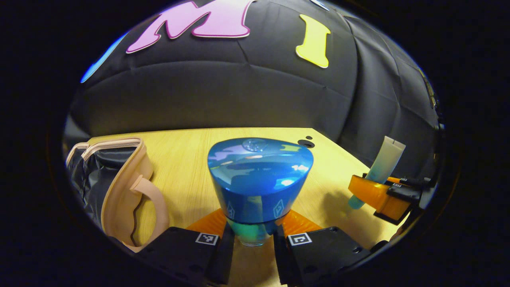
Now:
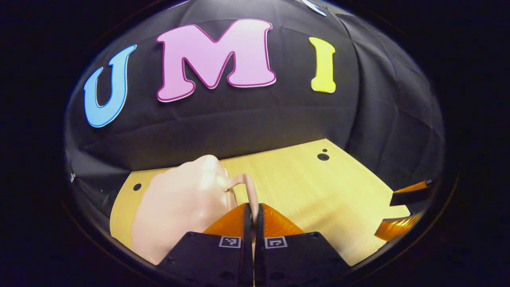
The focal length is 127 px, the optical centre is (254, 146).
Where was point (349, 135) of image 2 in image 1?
[340, 131]
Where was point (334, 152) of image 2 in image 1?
[321, 141]
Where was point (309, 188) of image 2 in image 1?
hidden
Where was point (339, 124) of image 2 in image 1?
[330, 113]
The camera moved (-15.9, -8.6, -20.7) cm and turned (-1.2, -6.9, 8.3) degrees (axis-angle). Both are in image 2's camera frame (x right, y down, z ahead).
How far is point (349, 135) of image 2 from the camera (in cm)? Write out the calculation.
Match in image 1: (340, 131)
Lens distortion: too large to triangulate
Depth by eye ≈ 69.1 cm
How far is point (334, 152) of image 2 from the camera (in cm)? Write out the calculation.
Match in image 1: (321, 141)
Lens distortion: too large to triangulate
Depth by eye ≈ 56.0 cm
